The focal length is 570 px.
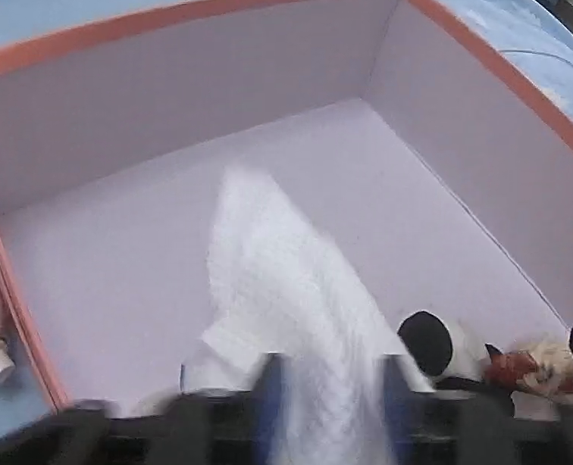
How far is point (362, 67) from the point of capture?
16.05 inches

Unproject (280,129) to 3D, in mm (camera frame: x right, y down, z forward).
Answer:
(-5, -74, 403)

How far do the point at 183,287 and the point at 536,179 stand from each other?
226 millimetres

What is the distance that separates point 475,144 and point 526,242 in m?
0.075

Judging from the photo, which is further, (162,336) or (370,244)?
(370,244)

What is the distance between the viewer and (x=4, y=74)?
0.782ft

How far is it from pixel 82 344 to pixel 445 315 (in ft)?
0.701

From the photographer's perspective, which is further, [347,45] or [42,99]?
[347,45]

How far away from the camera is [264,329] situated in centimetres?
15.0

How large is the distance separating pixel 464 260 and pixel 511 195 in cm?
5.5

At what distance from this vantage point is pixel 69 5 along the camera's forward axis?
435 mm

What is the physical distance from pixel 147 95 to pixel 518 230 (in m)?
0.253

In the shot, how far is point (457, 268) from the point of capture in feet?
1.193

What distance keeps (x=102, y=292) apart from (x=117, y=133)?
0.091 meters

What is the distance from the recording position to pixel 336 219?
0.369 m

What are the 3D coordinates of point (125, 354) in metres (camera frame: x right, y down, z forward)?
(-0.085, 0.063, 0.286)

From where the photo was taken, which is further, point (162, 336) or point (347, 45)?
point (347, 45)

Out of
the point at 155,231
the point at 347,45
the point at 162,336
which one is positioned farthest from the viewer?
the point at 347,45

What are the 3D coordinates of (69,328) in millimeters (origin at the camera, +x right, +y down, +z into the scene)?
(-117, 51, 287)

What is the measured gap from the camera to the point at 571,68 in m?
0.582

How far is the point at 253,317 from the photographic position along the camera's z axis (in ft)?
0.503

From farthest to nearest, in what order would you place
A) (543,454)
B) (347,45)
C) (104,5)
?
(104,5)
(347,45)
(543,454)

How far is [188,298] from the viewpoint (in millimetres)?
313
